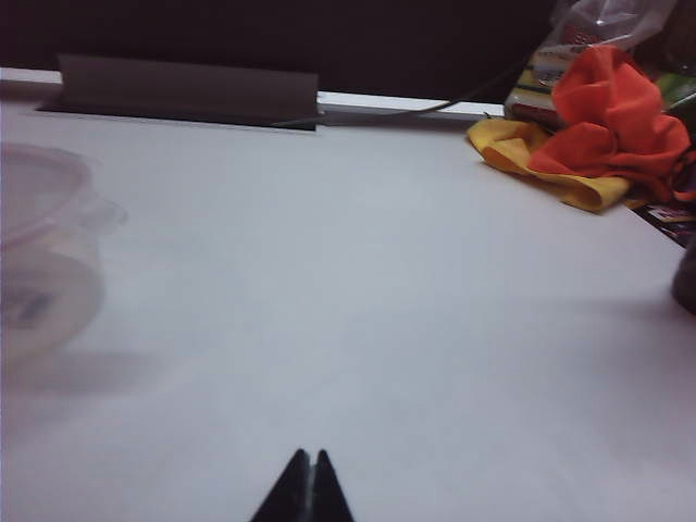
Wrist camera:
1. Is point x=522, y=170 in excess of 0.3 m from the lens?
Yes
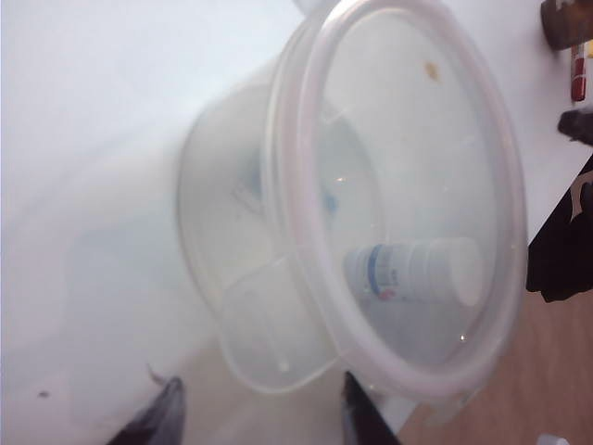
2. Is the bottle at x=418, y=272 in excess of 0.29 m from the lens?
No
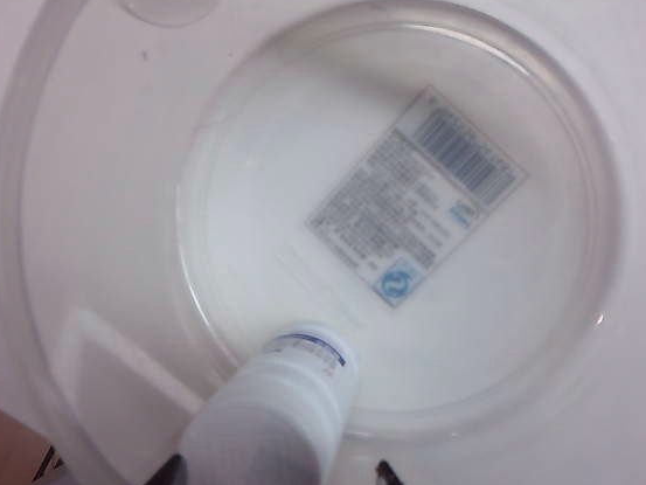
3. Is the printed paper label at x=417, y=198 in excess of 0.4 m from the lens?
No
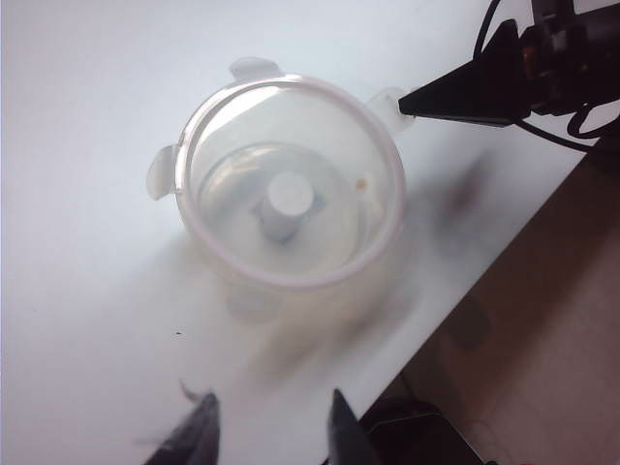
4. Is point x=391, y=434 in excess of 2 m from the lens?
No
